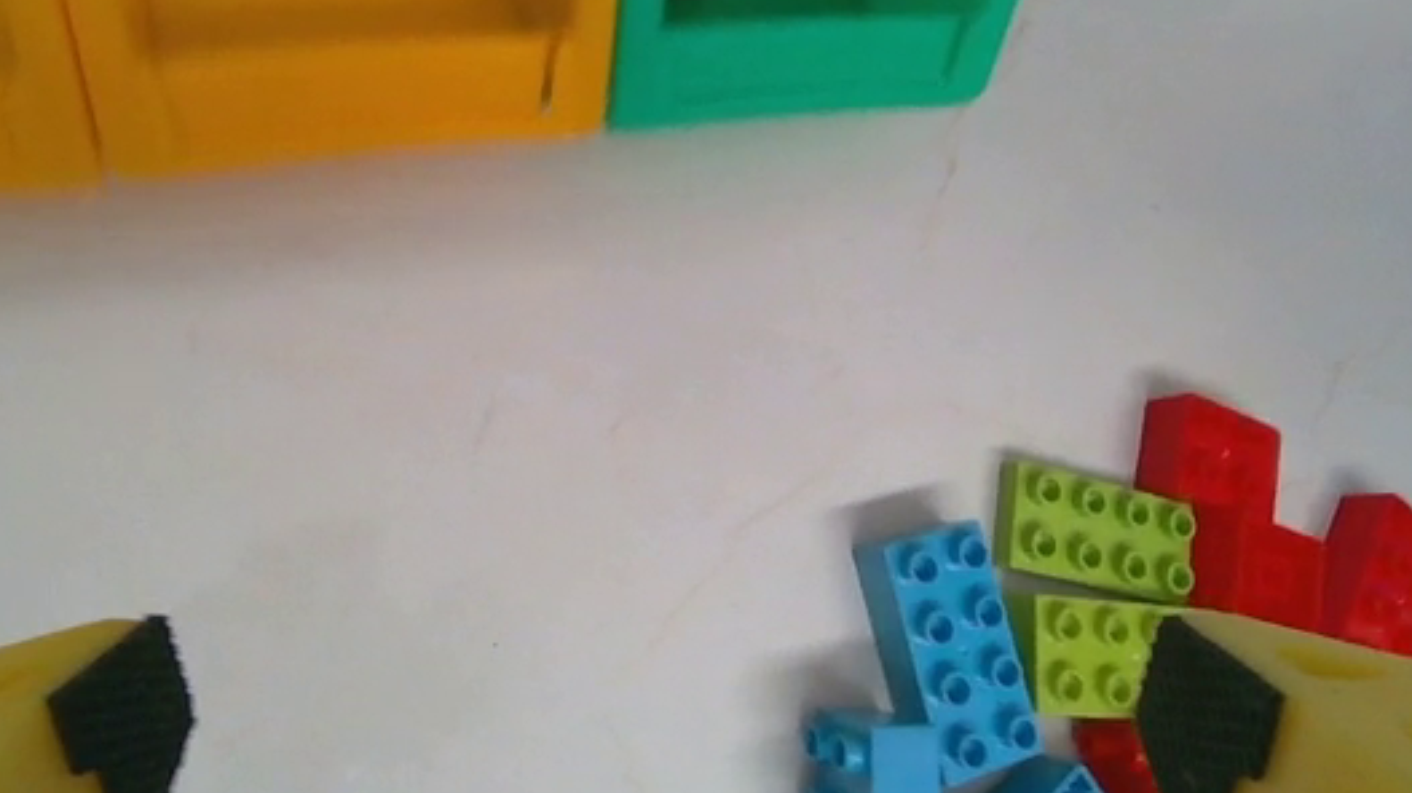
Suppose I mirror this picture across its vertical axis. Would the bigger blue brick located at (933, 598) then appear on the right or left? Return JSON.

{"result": "left"}

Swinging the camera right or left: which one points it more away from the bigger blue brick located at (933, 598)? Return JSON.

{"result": "left"}

